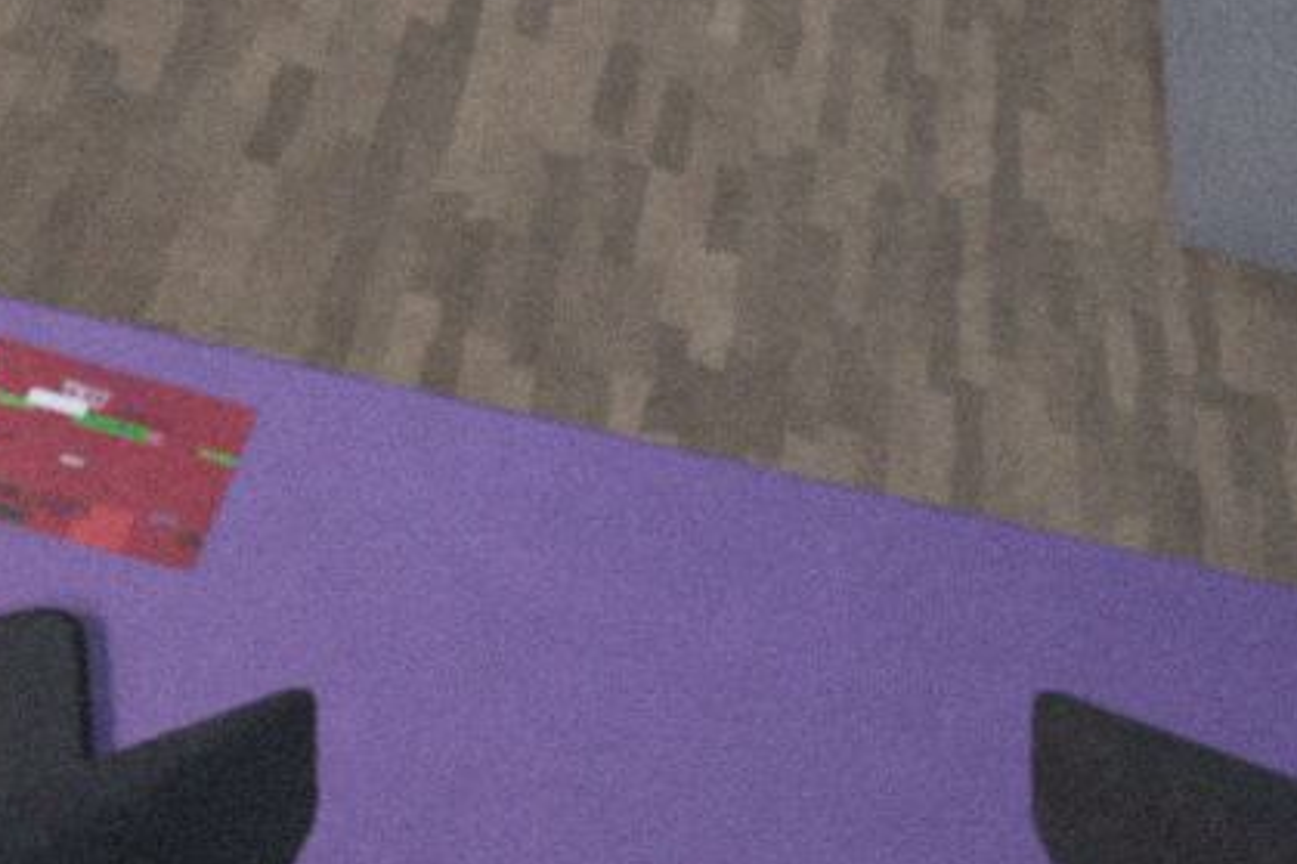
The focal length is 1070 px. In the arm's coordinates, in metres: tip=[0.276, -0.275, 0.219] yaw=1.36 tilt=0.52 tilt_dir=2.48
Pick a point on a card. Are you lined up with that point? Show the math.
Card: at (82, 453)
Going straight down, the gripper lands at: (479, 761)
Offset right in the image ≈ -0.128 m
Offset up in the image ≈ 0.087 m
Image right, in the arm's axes = (cos(yaw), sin(yaw)) = (cos(1.36), sin(1.36)) = (0.209, 0.978)
Image up, in the arm's axes = (-sin(yaw), cos(yaw)) = (-0.978, 0.209)
Move = offset right * image right + offset up * image up = -0.128 * (0.209, 0.978) + 0.087 * (-0.978, 0.209) = (-0.112, -0.107) m
Goal = tip + move = (0.276, -0.275) + (-0.112, -0.107) = (0.164, -0.382) m
Length of the move = sqrt((-0.112)^2 + (-0.107)^2) = 0.155 m
Lined up (within 0.02 m)? 0.155 >= 0.02, so no
